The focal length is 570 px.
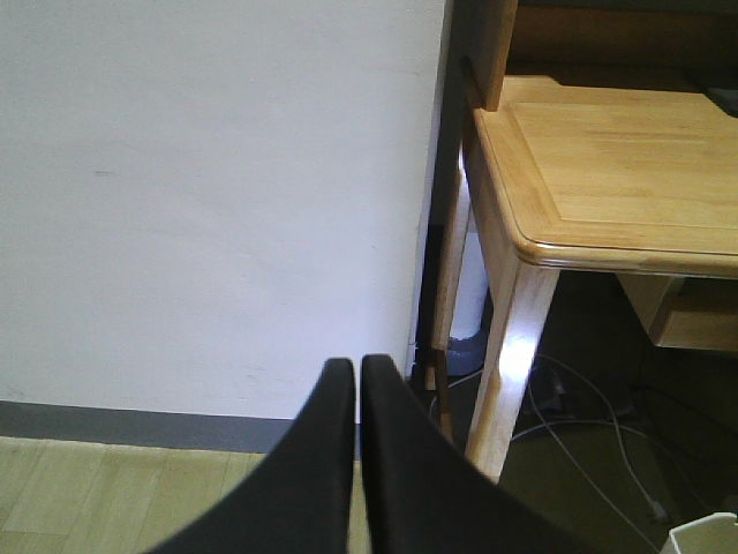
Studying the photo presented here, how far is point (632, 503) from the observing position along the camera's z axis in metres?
1.105

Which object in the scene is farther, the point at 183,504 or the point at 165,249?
the point at 183,504

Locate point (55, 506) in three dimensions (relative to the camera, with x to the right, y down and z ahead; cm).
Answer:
(-54.7, 46.3, 105.2)

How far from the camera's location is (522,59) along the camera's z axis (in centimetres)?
89.3

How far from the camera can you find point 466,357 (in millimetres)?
1299

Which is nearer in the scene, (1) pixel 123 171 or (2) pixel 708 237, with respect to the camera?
(2) pixel 708 237

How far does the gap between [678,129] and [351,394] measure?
0.717 m

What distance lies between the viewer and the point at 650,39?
0.863m

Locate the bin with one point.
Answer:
(709, 534)

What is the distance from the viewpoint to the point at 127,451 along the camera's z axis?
1147mm

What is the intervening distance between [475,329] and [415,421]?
1.233 m

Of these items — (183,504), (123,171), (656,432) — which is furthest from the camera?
(656,432)

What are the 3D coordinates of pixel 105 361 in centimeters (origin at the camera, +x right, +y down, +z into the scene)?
(-44.8, 19.6, 103.2)

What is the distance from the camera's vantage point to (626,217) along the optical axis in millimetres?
520

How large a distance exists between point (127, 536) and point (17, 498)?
0.234 m

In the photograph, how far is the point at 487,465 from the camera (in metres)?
0.698

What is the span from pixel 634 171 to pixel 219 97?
0.495 m

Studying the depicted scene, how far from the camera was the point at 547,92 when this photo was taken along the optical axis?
2.565 feet
